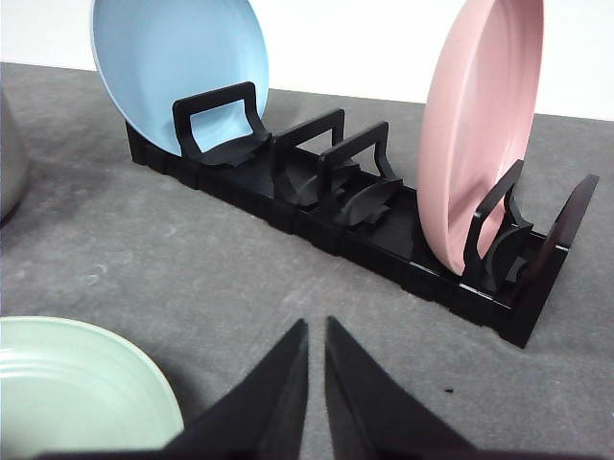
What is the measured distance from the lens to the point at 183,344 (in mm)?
260

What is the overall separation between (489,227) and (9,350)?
32.6cm

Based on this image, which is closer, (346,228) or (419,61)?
(346,228)

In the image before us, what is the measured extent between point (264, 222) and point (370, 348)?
0.511 feet

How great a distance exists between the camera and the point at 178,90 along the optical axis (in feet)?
1.434

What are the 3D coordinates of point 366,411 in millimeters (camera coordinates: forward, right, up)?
(67, 8, -28)

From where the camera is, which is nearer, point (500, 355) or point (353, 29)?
point (500, 355)

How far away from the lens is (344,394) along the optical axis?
75 mm

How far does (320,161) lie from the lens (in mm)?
321

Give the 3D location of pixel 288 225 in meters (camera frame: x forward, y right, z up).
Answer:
(0.360, -0.023, 0.003)

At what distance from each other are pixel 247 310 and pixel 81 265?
128 millimetres

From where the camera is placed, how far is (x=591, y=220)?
41.1 centimetres

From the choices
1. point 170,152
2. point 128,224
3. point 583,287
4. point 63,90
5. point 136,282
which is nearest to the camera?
point 136,282

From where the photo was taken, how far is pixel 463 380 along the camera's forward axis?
9.91 inches

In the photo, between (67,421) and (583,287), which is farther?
(583,287)

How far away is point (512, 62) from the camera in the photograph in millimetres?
340

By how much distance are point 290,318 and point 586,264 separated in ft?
0.817

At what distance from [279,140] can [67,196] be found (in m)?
0.201

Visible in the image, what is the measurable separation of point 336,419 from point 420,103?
0.634m

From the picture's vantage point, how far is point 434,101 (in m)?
0.224

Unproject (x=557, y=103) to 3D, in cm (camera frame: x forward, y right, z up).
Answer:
(62.8, 34.9, 18.0)

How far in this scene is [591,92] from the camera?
2.002 ft

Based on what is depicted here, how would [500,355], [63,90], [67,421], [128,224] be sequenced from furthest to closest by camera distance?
[63,90]
[128,224]
[500,355]
[67,421]
